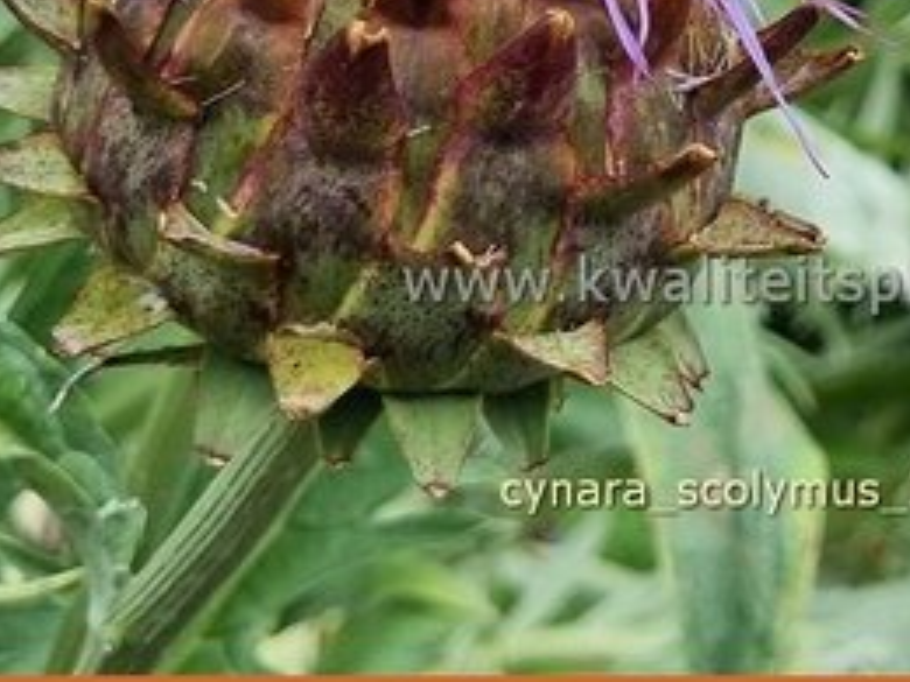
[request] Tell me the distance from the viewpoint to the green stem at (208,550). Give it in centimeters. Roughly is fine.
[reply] Roughly 46 cm
